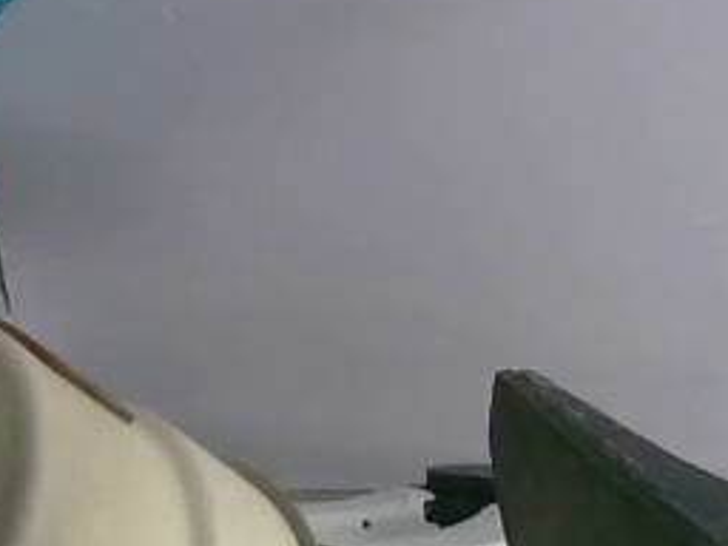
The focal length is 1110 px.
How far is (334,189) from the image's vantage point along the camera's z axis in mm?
833

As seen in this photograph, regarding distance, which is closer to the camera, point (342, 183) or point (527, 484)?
point (527, 484)

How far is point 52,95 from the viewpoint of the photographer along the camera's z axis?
0.79 metres

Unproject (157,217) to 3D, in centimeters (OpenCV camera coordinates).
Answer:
(-16.1, -4.3, 85.0)

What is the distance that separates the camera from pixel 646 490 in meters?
0.10

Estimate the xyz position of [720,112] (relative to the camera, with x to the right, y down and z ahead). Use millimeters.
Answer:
(245, -113, 795)

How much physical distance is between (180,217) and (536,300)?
283 mm

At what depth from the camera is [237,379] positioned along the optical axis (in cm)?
93.7

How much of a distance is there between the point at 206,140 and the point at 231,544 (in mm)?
649

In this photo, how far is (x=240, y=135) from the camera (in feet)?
2.65

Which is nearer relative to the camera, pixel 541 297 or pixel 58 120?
pixel 58 120

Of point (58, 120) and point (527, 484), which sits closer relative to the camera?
point (527, 484)

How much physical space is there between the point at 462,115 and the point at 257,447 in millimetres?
359

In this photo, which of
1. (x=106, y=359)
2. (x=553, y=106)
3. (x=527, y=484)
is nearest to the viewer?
(x=527, y=484)

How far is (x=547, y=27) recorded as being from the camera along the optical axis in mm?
761

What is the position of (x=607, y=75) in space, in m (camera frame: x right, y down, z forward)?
(0.166, -0.137, 0.780)

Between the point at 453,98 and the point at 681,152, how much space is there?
0.545 ft

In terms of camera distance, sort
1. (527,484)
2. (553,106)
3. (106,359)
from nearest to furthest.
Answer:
(527,484)
(553,106)
(106,359)

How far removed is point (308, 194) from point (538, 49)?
19.8 centimetres

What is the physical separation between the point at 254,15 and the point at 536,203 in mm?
250

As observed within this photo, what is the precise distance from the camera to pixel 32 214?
0.85m

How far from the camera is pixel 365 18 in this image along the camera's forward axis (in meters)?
0.76

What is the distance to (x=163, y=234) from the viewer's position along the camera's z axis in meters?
0.86
